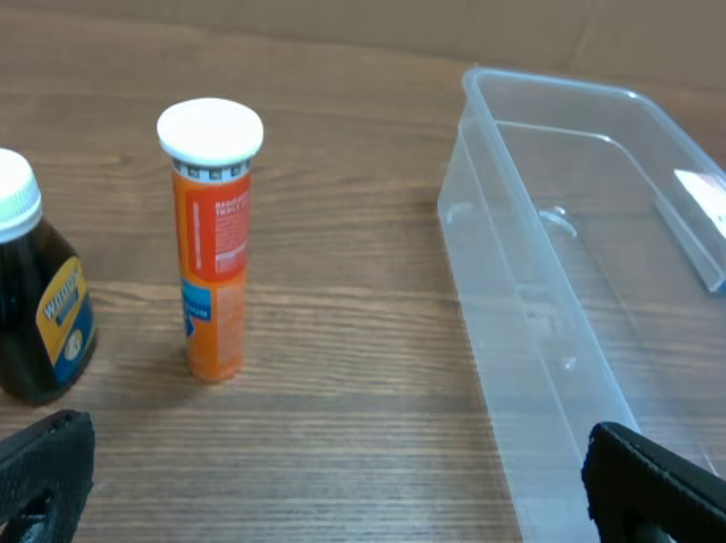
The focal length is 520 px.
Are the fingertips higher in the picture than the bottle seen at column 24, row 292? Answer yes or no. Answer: no
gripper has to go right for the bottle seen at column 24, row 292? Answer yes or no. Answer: no
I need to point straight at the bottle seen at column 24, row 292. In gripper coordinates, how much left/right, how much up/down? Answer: left 116 mm, down 22 mm
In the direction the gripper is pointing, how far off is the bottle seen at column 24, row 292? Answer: 94 mm
